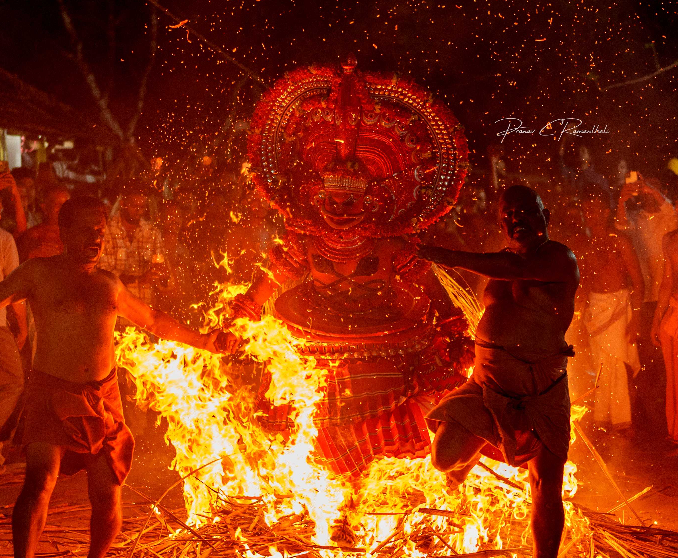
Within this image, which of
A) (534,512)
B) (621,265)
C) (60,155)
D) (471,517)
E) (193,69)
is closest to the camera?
(534,512)

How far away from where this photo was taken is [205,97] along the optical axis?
16.7 meters

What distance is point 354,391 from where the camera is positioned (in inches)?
180

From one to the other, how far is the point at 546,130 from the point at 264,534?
34.5 ft

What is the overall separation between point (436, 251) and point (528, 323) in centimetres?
62

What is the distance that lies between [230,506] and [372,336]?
1582 millimetres

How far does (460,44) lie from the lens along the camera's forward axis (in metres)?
14.5

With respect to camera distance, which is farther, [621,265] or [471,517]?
[621,265]

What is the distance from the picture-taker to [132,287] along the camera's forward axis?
7473mm

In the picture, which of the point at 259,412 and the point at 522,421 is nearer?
the point at 522,421

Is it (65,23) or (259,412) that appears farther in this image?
(65,23)

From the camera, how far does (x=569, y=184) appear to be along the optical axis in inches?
358

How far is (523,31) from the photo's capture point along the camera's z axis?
41.0ft

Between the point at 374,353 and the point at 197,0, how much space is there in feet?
49.4

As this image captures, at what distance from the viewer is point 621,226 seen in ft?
25.7

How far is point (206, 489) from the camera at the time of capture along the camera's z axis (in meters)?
4.98

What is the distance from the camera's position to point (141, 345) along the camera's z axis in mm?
5216

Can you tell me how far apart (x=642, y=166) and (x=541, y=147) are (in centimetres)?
364

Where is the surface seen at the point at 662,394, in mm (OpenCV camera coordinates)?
(3493, 1241, 7810)

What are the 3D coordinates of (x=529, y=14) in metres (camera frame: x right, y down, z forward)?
(2.99, -4.16, 11.41)

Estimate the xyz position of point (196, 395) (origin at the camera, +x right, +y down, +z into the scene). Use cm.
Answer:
(-95, 78, 491)

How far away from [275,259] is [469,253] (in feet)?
5.52

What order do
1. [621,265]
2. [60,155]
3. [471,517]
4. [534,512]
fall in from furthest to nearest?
[60,155] → [621,265] → [471,517] → [534,512]
